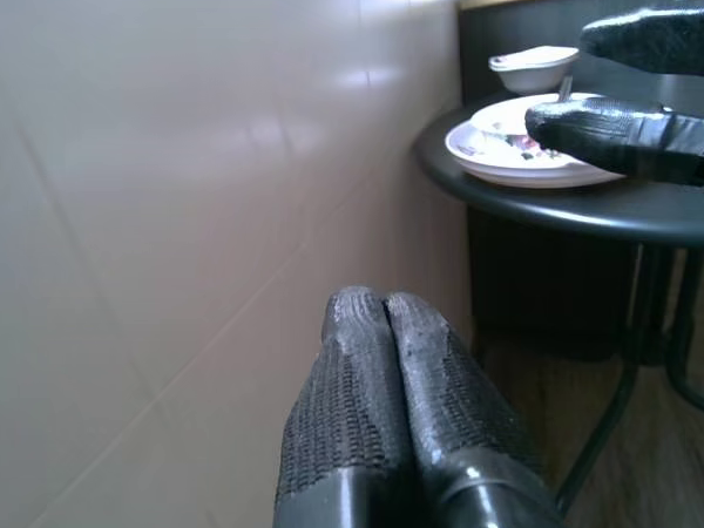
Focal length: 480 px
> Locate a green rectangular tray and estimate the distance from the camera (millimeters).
The camera can't see the green rectangular tray from here.
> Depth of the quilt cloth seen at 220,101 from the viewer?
This photo doesn't show any quilt cloth.
> what is distance of the wooden floor seen at 663,469 to the camera
Around 880mm
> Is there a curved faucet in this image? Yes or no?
No
